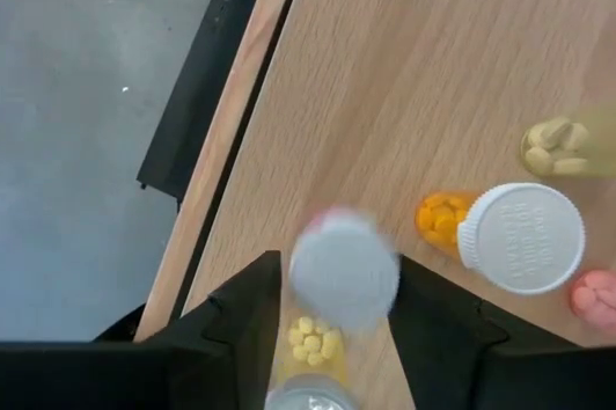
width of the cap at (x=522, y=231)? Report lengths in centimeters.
about 2.7 centimeters
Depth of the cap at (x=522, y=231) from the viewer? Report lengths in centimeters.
about 8.6 centimeters
